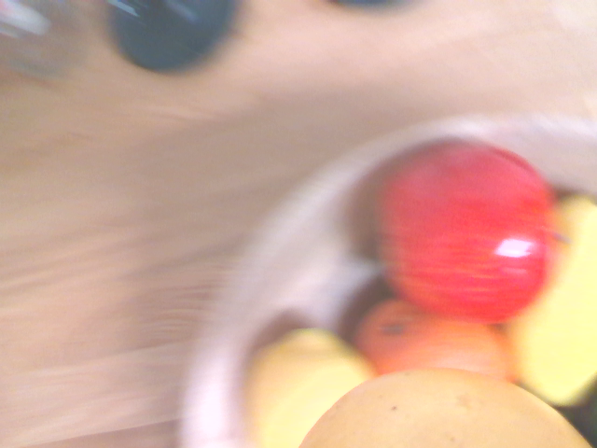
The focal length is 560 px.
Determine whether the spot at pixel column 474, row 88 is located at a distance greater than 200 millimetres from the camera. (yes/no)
yes

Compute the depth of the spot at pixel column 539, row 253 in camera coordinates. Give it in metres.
0.209

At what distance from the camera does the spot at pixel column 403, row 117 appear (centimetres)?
31.4

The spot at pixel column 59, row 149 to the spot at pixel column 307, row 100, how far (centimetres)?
16.6

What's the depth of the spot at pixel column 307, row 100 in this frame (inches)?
12.8

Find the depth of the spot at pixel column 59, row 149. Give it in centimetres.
36.8

